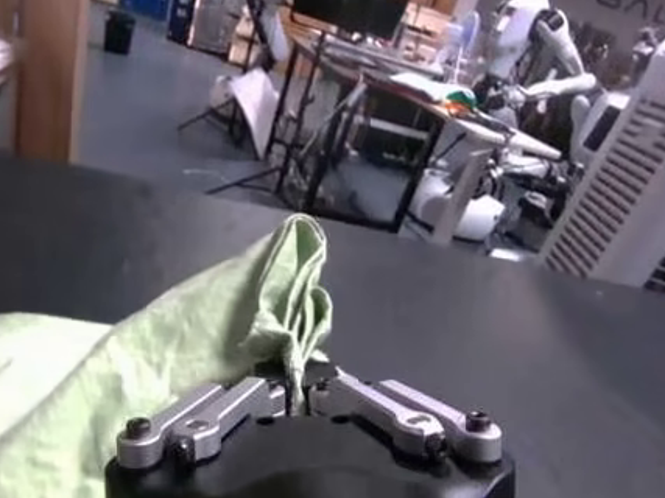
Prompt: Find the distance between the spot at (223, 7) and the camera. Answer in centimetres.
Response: 561.8

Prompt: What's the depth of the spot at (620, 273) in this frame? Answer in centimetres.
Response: 133.6

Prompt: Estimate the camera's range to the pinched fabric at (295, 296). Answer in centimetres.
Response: 26.3

